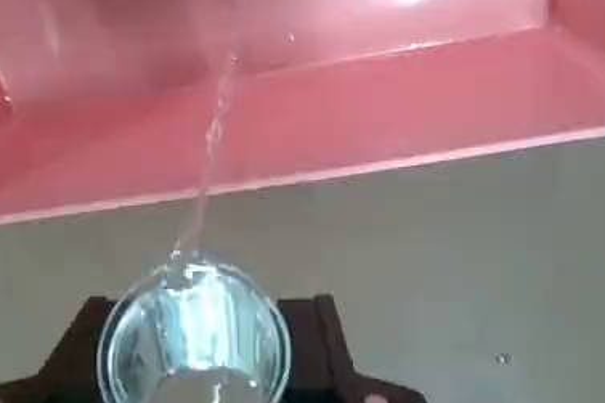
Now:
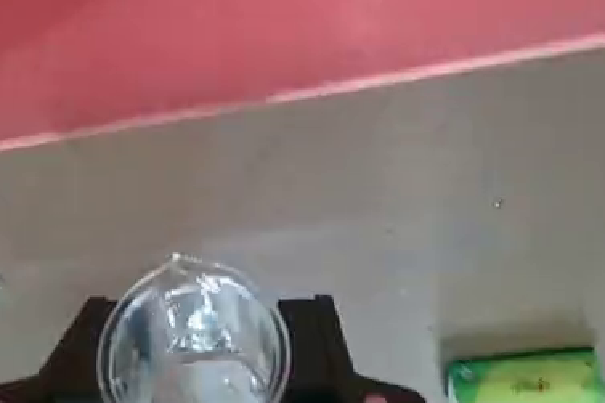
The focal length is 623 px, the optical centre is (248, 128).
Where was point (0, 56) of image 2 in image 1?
[60, 157]
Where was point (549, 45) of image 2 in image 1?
[480, 148]
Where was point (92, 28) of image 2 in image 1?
[134, 139]
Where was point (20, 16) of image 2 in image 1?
[80, 132]
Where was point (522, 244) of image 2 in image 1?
out of view
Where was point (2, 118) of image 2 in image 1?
[55, 195]
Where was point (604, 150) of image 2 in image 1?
[594, 301]
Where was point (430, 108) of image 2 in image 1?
[423, 247]
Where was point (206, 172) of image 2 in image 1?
hidden
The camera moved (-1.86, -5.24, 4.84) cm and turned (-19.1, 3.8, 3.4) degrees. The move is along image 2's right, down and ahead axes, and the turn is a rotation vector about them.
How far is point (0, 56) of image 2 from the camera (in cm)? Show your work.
In image 1: (60, 157)
Lens distortion: small
Without the rotation = (60, 157) rotated by (19.1, -3.8, -3.4) degrees = (1, -44)
Disparity in y = -44 − 56 = -100 px
Pixels from centre = -44 − 128 = -172 px
Depth = (focal length × move down − pixels from centre × move ahead) / disparity = (623 × (-5.24) − (-172) × 4.84) / (-100) = (-3264.52 − (-832.48)) / (-100) = -2432.04 / (-100) = 24.3 cm
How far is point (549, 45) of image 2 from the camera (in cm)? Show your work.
In image 1: (480, 148)
Lens distortion: small
Without the rotation = (480, 148) rotated by (19.1, -3.8, -3.4) degrees = (438, -77)
Disparity in y = -77 − 45 = -122 px
Pixels from centre = -77 − 128 = -205 px
Depth = (focal length × move down − pixels from centre × move ahead) / disparity = (623 × (-5.24) − (-205) × 4.84) / (-122) = (-3264.52 − (-992.2)) / (-122) = -2272.32 / (-122) = 18.6 cm
